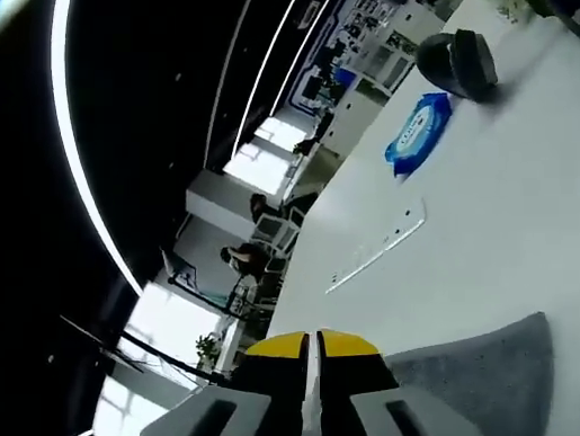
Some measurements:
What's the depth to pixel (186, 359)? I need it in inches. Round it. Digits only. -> 136
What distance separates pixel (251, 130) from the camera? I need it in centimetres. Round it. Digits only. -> 605
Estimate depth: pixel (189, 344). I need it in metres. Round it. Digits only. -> 3.66
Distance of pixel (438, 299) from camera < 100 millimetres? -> nope
